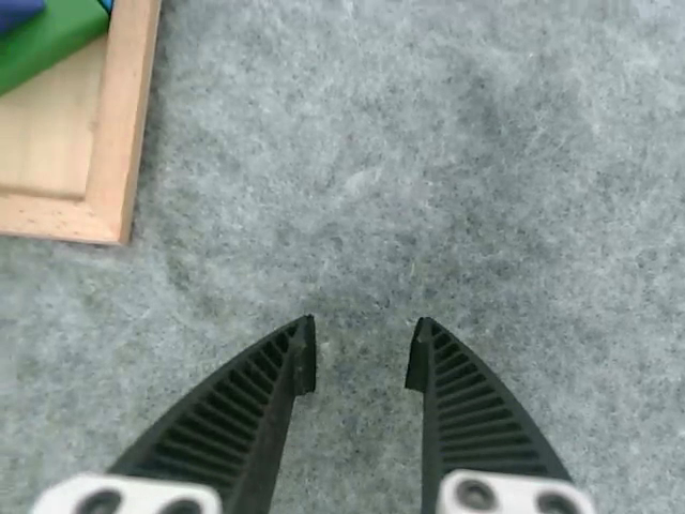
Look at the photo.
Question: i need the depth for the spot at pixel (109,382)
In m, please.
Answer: Around 0.123 m.

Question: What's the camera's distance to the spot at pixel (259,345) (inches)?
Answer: Roughly 4.3 in.

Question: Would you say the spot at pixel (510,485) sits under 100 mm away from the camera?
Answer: Yes.

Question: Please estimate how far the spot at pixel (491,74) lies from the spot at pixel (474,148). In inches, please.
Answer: 1.0 in or so.

